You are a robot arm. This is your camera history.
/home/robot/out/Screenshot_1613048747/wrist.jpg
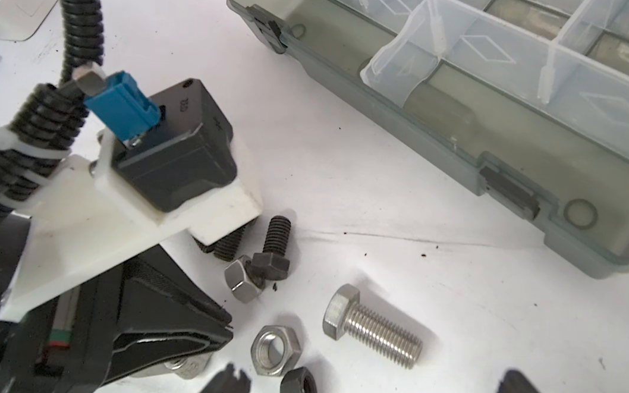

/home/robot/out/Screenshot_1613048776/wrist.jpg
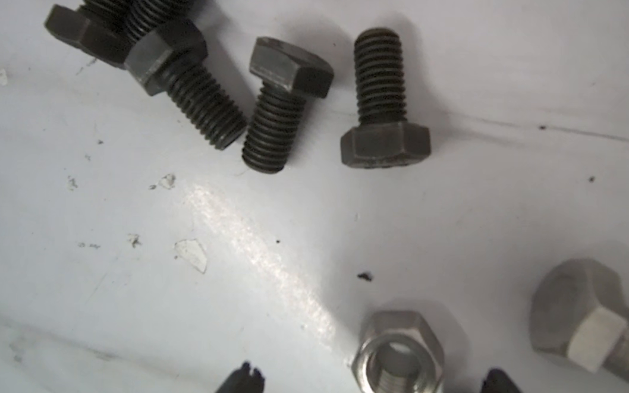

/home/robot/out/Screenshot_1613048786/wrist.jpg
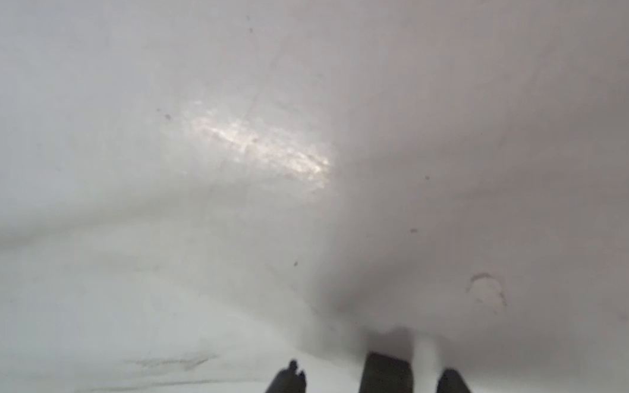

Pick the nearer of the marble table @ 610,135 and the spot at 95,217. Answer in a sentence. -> Measured from the camera, the closer of the marble table @ 610,135 and the spot at 95,217 is the marble table @ 610,135.
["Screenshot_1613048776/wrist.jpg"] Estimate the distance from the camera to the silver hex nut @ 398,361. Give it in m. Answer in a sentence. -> Looking through the camera, the silver hex nut @ 398,361 is about 0.121 m away.
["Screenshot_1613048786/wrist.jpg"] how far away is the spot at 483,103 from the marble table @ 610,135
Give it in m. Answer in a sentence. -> distance from the marble table @ 610,135 to the spot at 483,103 is roughly 0.023 m
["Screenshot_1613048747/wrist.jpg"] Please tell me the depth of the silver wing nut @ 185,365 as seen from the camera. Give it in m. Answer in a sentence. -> Relative to the camera, the silver wing nut @ 185,365 sits at a depth of 0.244 m.
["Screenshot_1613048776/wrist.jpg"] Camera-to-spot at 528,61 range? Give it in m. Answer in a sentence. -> Measured from the camera, the spot at 528,61 is 0.101 m away.
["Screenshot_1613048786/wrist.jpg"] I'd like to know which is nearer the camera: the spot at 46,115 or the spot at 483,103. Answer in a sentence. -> From the camera's viewpoint, the closer of the spot at 46,115 and the spot at 483,103 is the spot at 483,103.
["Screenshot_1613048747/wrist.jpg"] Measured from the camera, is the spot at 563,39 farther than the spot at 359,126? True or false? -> false
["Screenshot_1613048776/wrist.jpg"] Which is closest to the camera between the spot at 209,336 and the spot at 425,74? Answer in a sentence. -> Between the spot at 425,74 and the spot at 209,336, the nearer to the camera turns out to be the spot at 425,74.
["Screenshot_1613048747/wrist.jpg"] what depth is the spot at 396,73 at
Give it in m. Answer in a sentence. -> The image puts the spot at 396,73 at a depth of 0.228 m.
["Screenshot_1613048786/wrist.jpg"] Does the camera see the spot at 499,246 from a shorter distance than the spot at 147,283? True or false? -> true
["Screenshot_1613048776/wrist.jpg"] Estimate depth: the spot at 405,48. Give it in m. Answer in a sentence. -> Seen from the camera, the spot at 405,48 lies at a depth of 0.111 m.
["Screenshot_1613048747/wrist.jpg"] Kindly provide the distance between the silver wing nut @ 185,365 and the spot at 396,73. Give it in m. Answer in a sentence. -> As the crow flies, the silver wing nut @ 185,365 to the spot at 396,73 is 0.197 m.
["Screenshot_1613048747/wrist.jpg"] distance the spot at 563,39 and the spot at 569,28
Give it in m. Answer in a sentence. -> The actual distance between the spot at 563,39 and the spot at 569,28 is close to 0.006 m.
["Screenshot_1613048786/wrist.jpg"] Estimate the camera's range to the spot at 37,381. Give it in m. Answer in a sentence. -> The spot at 37,381 lies at roughly 0.155 m from the camera.
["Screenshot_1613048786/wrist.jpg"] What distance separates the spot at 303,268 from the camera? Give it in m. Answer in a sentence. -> From the look of it, the spot at 303,268 is 0.099 m from the camera.
